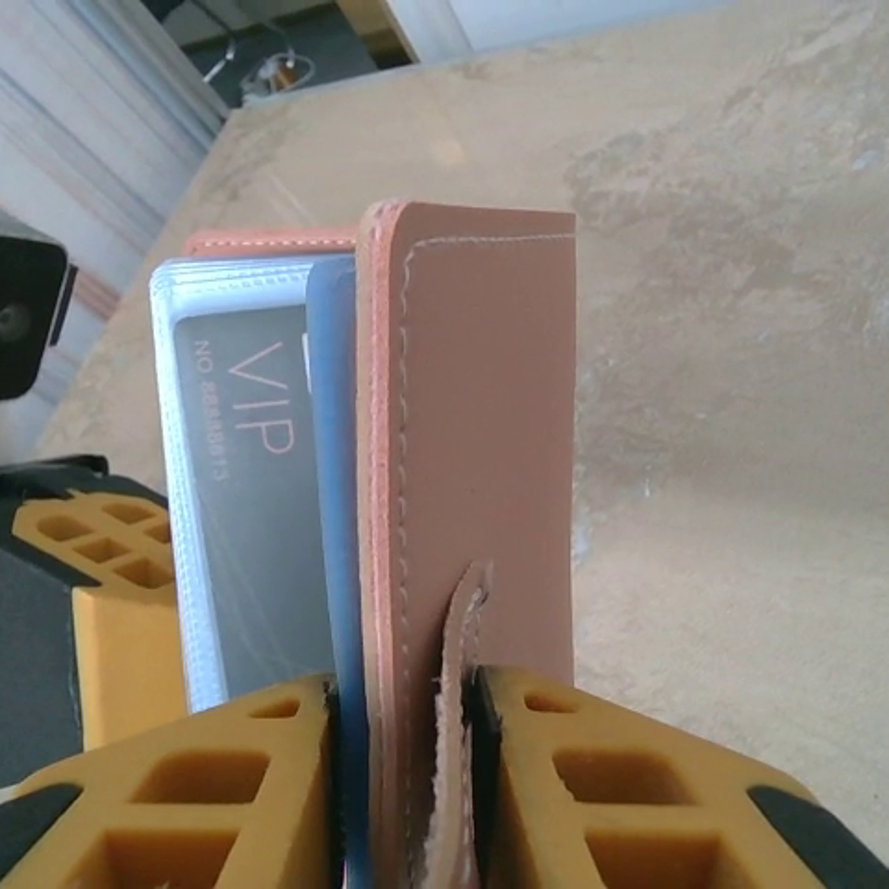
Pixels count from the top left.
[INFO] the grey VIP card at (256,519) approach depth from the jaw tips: 21 mm.
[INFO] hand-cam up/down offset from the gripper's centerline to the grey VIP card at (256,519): 14 mm up.
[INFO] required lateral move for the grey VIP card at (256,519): Left.
